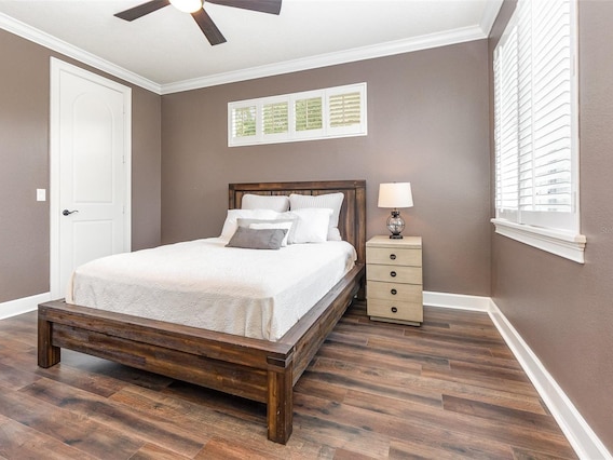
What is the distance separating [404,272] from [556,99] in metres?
1.58

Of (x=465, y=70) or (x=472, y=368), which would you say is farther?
(x=465, y=70)

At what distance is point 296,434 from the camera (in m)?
1.44

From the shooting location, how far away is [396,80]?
3.41m

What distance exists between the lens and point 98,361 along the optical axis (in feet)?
6.80

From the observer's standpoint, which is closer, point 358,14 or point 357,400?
point 357,400

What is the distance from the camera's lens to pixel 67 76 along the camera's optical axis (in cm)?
334

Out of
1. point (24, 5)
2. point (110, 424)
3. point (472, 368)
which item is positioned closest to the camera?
point (110, 424)

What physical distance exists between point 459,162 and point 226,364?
113 inches

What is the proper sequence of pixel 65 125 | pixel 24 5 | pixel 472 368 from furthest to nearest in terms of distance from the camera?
pixel 65 125 > pixel 24 5 > pixel 472 368

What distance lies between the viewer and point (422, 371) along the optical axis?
200cm

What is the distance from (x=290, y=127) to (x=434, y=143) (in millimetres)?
1624

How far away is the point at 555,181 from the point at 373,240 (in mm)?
1557

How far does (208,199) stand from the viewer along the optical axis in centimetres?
431

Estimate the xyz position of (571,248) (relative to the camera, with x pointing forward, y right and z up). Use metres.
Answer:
(1.45, 1.16, -0.08)

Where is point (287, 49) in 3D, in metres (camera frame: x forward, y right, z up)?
(3.46, -0.21, 1.96)

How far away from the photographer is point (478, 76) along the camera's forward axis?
3.16m

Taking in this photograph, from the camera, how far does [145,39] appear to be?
3.21m

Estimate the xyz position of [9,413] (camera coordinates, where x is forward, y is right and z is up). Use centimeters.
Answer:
(153, -148, -91)

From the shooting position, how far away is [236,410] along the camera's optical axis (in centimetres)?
161

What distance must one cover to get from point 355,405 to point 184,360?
92 cm

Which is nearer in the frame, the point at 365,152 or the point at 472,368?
the point at 472,368

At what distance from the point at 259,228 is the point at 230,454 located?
1750 mm
